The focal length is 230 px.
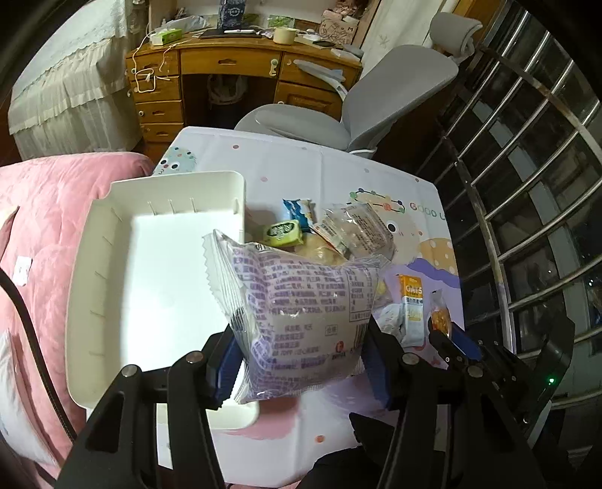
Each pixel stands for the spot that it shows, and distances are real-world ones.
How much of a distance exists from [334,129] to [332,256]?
0.739 meters

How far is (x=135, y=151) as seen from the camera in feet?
3.718

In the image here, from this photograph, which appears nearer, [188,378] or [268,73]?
[188,378]

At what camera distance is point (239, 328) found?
3.56 inches

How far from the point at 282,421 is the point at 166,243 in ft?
1.027

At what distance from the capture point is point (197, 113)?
1123 millimetres

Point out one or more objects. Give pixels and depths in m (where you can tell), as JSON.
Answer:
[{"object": "grey office chair", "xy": [376, 105], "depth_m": 0.536}, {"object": "white bin", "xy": [158, 211], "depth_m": 0.330}, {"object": "wooden desk", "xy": [233, 75]}, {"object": "pink blanket", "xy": [45, 211]}]

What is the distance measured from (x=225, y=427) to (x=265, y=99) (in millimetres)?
1565

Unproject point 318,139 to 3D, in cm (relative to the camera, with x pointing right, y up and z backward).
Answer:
(4.3, 26.8, -49.0)

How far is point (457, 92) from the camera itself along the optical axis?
50.0 centimetres

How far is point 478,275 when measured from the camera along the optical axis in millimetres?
452

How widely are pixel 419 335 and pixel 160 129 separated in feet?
5.012

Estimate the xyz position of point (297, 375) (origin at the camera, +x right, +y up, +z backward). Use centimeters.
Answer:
(-0.1, -5.2, -9.0)

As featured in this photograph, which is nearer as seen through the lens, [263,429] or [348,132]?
[263,429]

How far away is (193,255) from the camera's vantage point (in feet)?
1.060

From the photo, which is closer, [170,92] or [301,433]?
[301,433]

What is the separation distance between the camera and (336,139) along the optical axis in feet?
1.655

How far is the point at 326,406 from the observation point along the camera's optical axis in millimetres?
271
